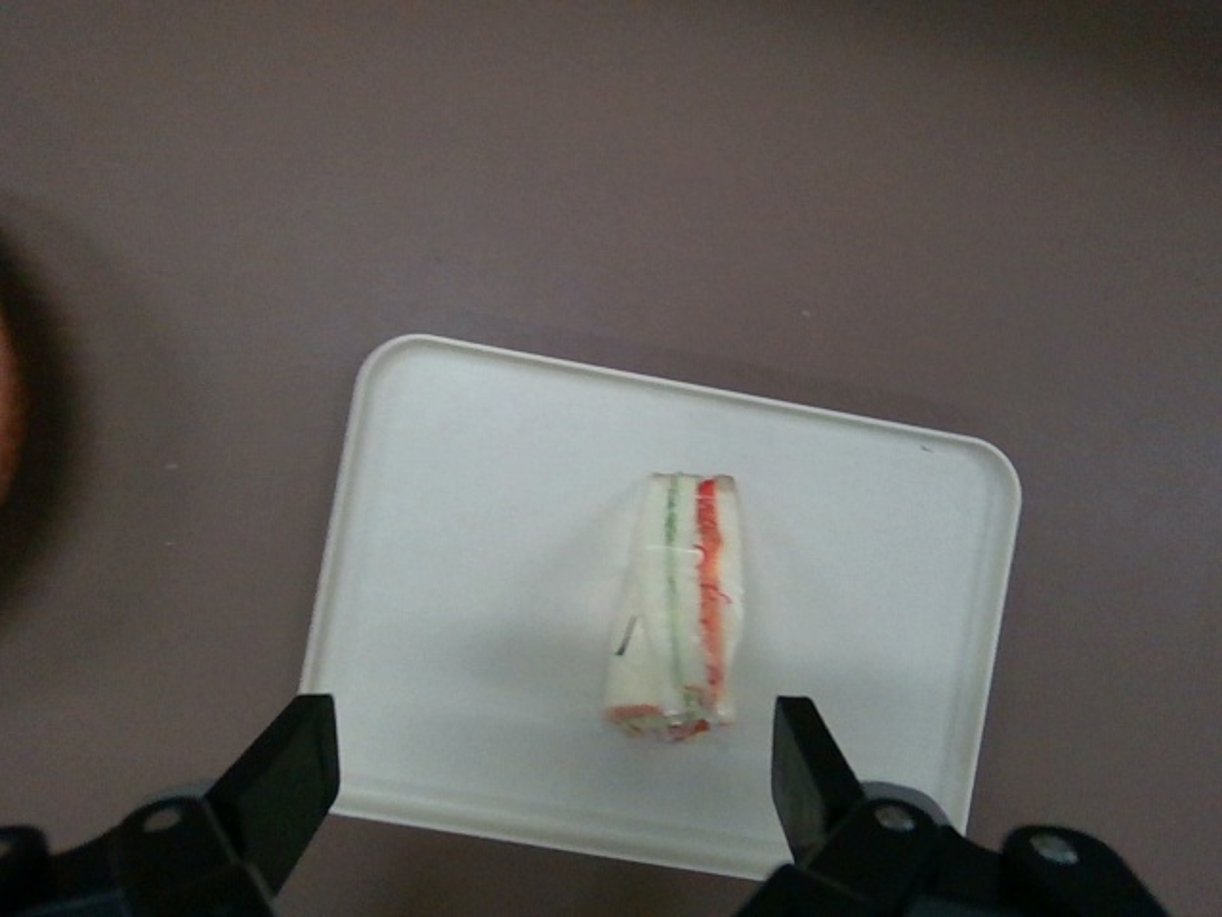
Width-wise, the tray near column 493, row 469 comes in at 10.6 in.
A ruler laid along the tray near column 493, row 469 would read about 15.1 in.
